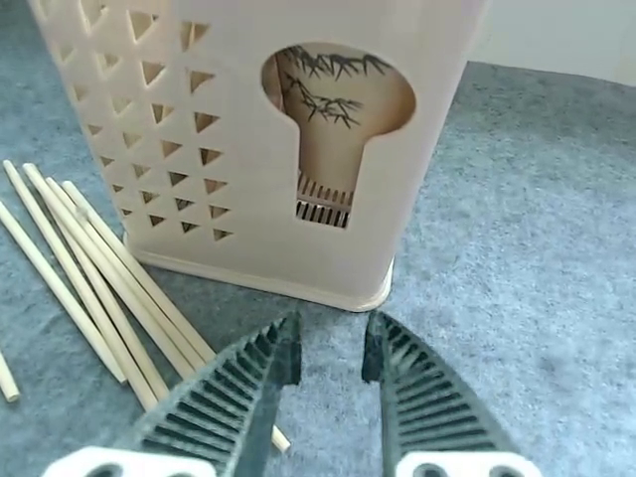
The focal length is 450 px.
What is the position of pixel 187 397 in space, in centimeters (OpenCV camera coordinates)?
(-2.8, 3.1, 8.9)

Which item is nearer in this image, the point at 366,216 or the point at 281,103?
the point at 281,103

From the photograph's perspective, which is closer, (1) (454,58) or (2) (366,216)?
(1) (454,58)

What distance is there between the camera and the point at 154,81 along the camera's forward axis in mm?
155

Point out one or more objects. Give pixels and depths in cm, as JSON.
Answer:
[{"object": "basket", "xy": [239, 130], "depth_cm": 16.1}]

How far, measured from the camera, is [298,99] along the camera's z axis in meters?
0.152

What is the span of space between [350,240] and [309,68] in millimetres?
77

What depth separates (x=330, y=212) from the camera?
0.613 ft

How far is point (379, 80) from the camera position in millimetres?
136

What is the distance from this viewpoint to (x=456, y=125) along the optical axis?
34.5 centimetres

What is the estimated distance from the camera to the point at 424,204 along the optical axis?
284 millimetres

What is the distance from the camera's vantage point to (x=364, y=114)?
147 mm

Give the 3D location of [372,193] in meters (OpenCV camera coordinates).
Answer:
(0.016, -0.017, 0.168)

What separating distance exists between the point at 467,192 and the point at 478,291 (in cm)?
8.0

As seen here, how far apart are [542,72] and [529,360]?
0.306 metres

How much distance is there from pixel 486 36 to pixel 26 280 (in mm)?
396

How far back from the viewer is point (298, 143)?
0.524ft

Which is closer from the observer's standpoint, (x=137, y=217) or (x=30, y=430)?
(x=30, y=430)
